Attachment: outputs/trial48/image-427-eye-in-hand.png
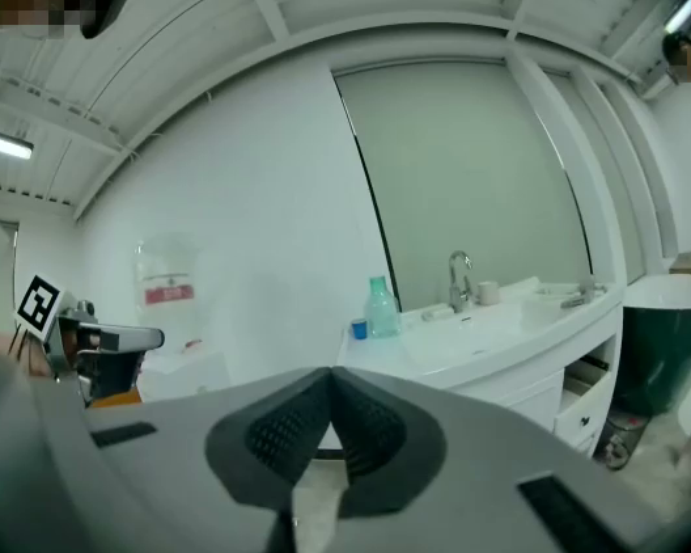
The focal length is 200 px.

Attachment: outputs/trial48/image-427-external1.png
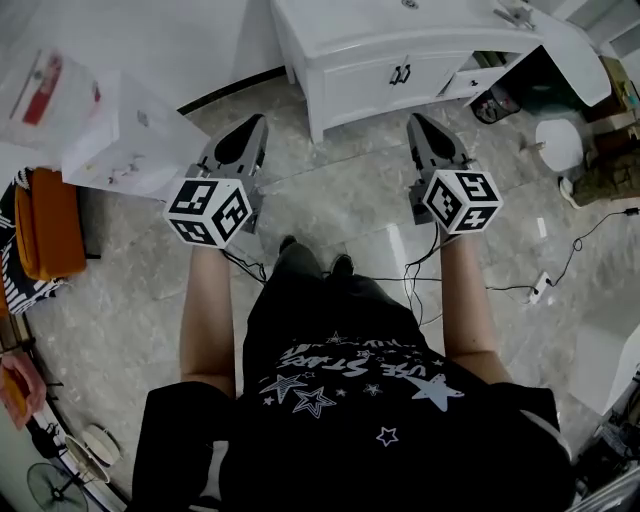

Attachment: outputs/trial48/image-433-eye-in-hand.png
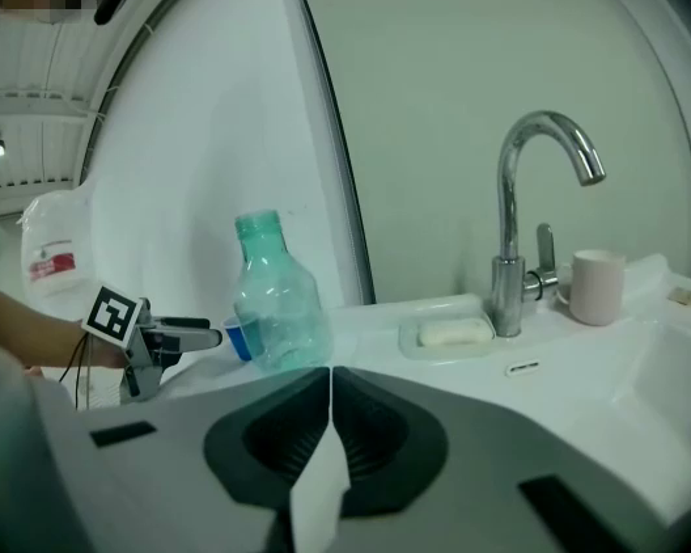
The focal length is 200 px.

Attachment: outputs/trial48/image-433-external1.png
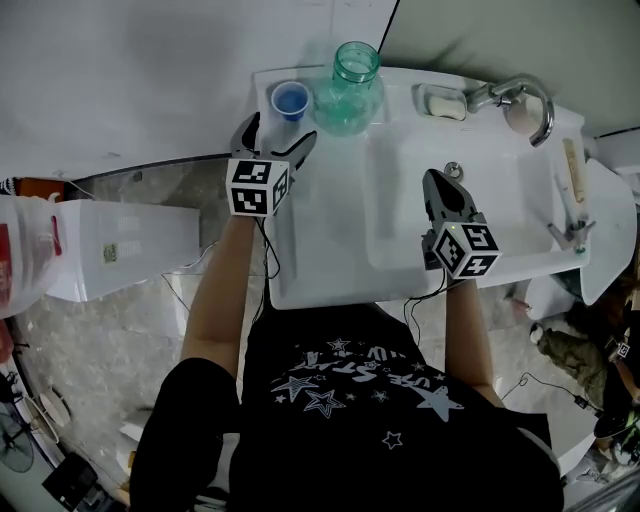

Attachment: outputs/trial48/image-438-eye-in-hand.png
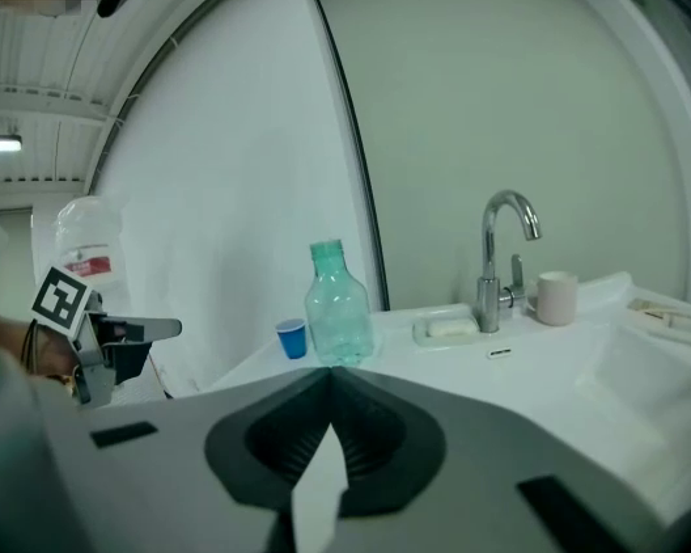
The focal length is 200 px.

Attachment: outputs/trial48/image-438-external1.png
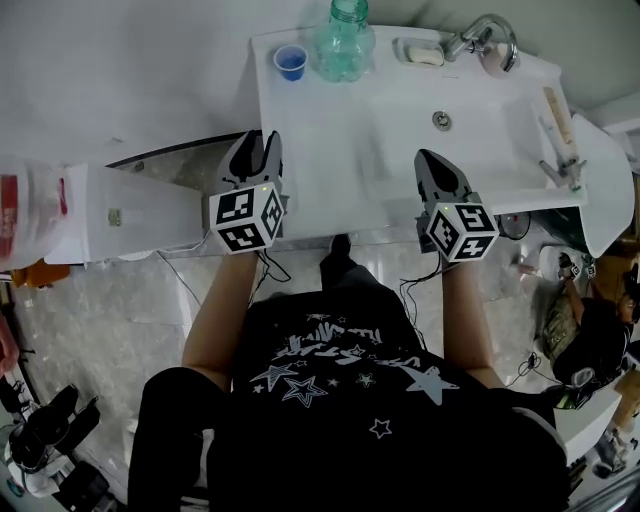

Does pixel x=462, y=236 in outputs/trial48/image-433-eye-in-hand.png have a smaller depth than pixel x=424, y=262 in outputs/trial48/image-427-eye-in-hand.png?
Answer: Yes
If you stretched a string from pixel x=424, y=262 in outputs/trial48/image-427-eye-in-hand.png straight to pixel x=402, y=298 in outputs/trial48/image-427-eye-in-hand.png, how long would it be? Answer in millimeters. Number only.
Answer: 218
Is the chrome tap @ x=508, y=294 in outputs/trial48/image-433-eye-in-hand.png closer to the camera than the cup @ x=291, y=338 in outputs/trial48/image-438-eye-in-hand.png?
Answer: Yes
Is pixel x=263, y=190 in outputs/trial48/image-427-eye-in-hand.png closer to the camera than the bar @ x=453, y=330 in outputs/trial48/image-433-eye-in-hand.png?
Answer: No
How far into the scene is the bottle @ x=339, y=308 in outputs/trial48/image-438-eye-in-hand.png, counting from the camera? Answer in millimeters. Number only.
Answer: 372
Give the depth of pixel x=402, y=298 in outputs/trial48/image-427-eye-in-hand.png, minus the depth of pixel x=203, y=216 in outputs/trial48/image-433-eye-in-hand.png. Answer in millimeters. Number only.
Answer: 574
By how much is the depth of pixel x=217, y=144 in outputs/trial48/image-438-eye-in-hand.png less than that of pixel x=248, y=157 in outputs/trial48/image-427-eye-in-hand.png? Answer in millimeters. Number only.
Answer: 453
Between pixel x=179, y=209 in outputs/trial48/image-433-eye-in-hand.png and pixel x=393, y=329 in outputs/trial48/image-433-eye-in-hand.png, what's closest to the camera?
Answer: pixel x=393, y=329 in outputs/trial48/image-433-eye-in-hand.png
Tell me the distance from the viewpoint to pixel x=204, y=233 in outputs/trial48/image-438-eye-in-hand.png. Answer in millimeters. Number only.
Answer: 633
